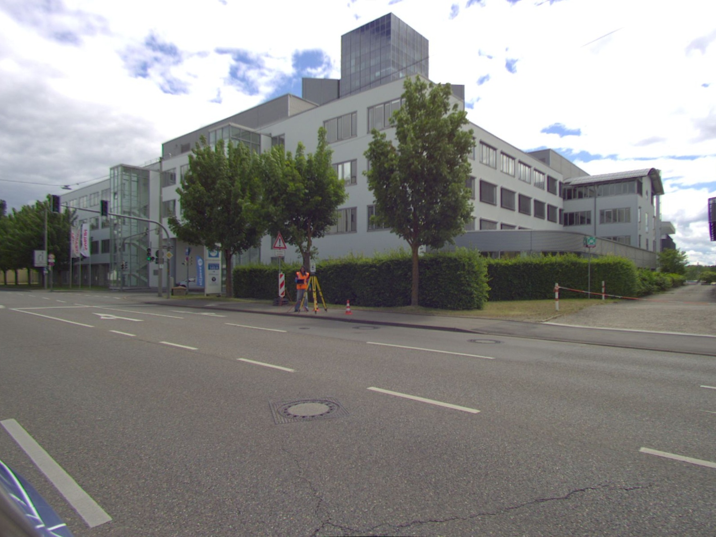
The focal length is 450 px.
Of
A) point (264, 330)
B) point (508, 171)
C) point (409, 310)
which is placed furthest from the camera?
point (508, 171)

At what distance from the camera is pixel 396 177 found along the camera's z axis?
15.3 meters

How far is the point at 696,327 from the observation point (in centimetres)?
1155

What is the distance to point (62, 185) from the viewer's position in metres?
29.3

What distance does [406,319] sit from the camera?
48.3 feet

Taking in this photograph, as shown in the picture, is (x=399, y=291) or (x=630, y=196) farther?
(x=630, y=196)

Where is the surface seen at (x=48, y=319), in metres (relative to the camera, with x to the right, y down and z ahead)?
(-10.07, 1.62, 14.94)

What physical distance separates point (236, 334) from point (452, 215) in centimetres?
845

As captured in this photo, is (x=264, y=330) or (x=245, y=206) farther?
(x=245, y=206)

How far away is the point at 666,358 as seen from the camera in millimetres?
7949

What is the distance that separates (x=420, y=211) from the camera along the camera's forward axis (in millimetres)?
16141

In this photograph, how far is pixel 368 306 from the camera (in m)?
21.2

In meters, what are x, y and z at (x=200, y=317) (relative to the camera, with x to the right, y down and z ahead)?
(-5.82, 1.75, 16.79)

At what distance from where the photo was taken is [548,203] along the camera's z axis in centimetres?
5662

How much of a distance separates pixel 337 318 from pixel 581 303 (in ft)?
37.4

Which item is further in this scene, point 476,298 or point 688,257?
point 688,257

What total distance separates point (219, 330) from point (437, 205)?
823 cm

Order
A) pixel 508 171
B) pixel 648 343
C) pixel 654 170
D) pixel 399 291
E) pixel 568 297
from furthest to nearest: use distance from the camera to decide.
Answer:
pixel 654 170, pixel 508 171, pixel 568 297, pixel 399 291, pixel 648 343

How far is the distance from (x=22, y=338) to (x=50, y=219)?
6048 centimetres

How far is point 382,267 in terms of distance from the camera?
20.2 m

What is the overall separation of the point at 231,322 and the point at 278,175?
9184 mm

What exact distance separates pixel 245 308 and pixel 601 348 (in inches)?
596

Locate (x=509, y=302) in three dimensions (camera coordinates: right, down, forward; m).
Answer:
(7.65, 1.68, 22.24)
